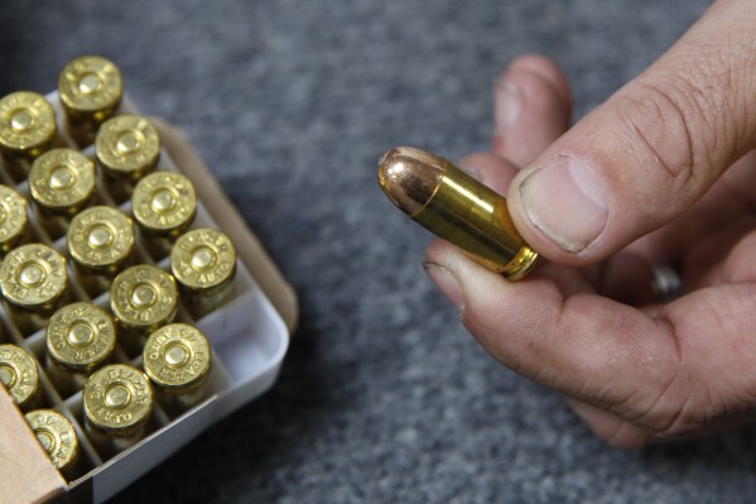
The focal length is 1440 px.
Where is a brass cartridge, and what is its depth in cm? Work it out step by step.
Pixel: (456, 209)
Edges: (384, 154), (533, 267)
Apparent size = √((533 - 384)² + (267 - 154)²) = 187 px
Real size ≈ 3.1 cm
Distance = focal length · real size / apparent size = 1440 · 3.1 / 187 = 23.9 cm
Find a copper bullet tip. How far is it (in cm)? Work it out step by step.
Pixel: (410, 177)
Edges: (391, 149), (427, 202)
Apparent size = √((427 - 391)² + (202 - 149)²) = 64 px
Real size ≈ 1.0 cm
Distance = focal length · real size / apparent size = 1440 · 1.0 / 64 = 22.5 cm
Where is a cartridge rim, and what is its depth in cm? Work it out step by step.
Pixel: (81, 336)
Edges: (48, 353), (111, 321)
Apparent size = √((111 - 48)² + (353 - 321)²) = 71 px
Real size ≈ 1.2 cm
Distance = focal length · real size / apparent size = 1440 · 1.2 / 71 = 24.3 cm
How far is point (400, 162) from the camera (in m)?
0.23
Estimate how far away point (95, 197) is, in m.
0.27
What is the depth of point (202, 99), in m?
0.34
